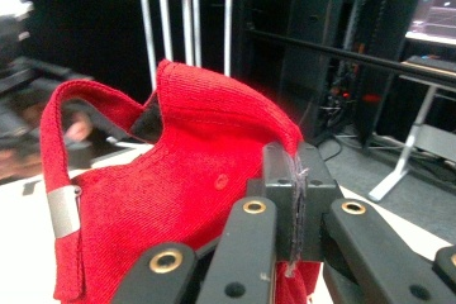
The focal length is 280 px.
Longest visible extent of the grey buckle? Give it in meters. 0.017 metres
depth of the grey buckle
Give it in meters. 0.097 metres
